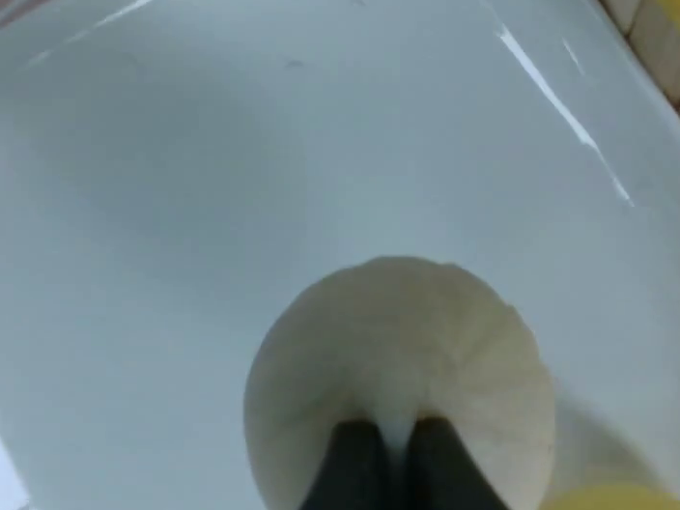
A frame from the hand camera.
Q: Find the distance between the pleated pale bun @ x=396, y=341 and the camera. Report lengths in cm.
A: It's roughly 12.0 cm from the lens.
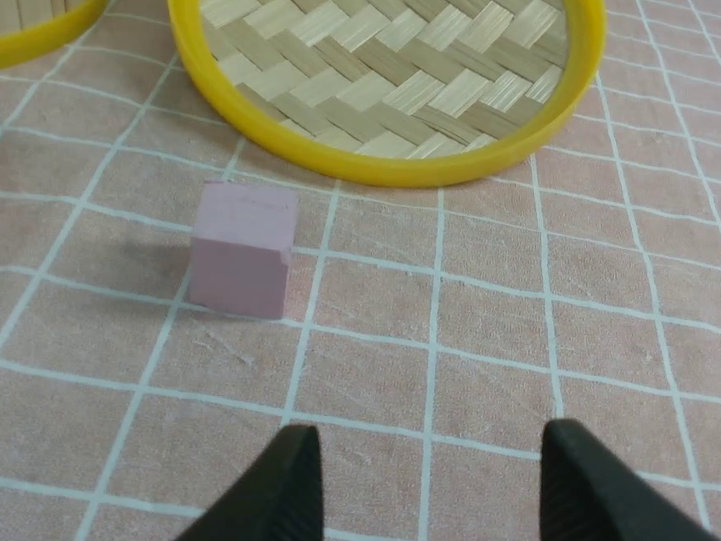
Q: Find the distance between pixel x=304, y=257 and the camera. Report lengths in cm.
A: It's roughly 31.2 cm from the lens.
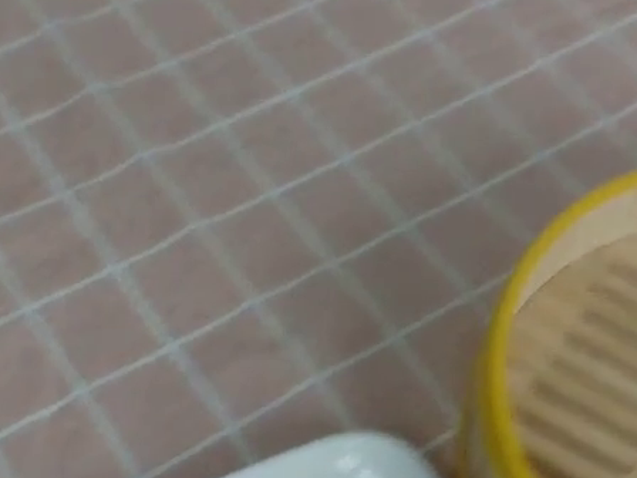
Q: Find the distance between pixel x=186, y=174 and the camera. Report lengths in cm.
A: It's roughly 62.9 cm from the lens.
